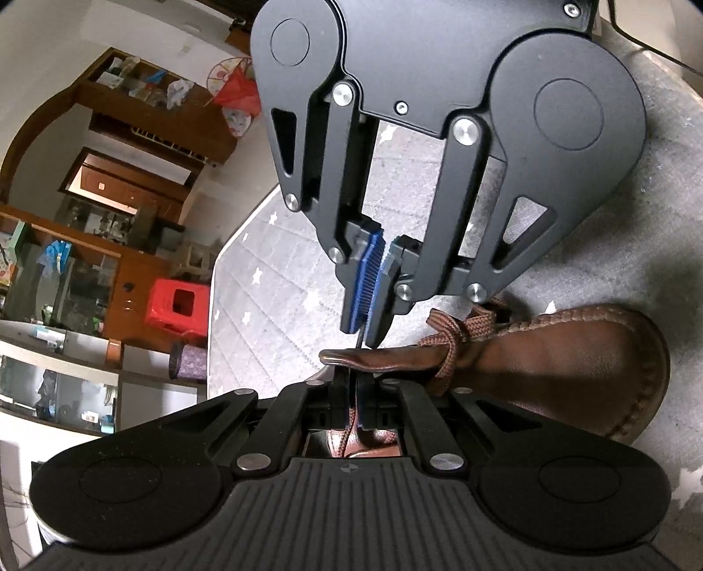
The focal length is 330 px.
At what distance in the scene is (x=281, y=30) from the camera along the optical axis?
0.079 m

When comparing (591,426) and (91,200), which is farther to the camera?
(91,200)

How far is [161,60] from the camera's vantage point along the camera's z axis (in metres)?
2.494

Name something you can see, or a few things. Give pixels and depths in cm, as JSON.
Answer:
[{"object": "brown leather shoe", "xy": [571, 352], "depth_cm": 11.7}, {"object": "grey star-patterned mattress", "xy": [273, 281], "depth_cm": 36.7}]

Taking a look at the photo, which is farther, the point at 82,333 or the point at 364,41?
the point at 82,333

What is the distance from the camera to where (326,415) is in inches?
3.92

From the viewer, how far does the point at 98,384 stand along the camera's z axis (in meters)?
1.341

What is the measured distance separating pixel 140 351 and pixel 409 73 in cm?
223.9

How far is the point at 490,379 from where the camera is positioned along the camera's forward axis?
145mm

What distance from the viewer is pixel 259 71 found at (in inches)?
3.62

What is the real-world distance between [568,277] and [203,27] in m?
4.109

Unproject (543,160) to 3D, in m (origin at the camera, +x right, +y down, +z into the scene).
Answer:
(0.045, -0.030, 0.062)

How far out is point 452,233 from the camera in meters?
0.086

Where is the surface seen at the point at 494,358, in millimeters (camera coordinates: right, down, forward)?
(72, 34, 148)

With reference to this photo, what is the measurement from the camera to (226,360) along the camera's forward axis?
0.411m

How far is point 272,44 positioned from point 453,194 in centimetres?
7.7

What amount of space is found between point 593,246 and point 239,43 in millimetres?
3986

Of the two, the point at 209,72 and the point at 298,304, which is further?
the point at 209,72
